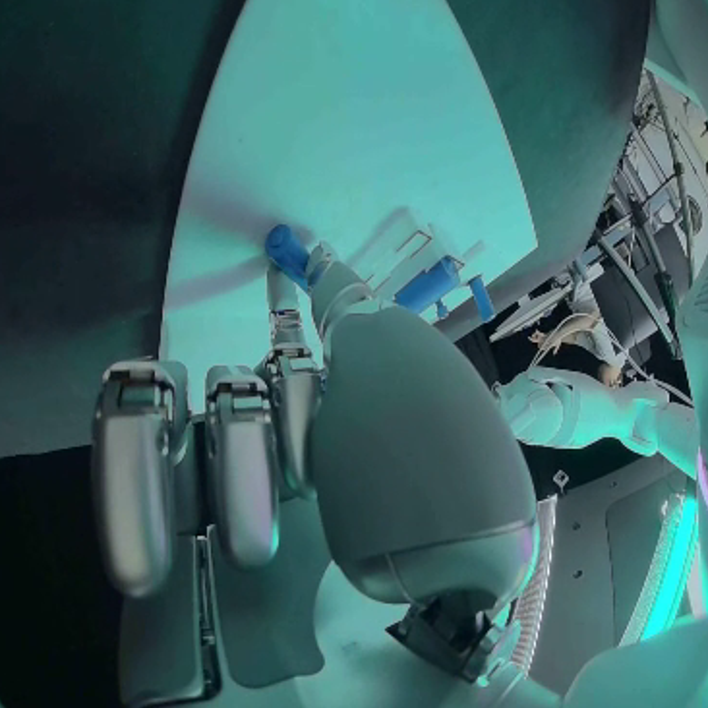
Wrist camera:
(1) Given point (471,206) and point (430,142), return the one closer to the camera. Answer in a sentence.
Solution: In this photo, of point (471,206) and point (430,142), the one closer to the camera is point (430,142).
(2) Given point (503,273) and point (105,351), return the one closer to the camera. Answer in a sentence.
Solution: In this photo, of point (503,273) and point (105,351), the one closer to the camera is point (105,351).
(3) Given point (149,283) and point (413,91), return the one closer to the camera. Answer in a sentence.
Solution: In this photo, of point (149,283) and point (413,91), the one closer to the camera is point (413,91).
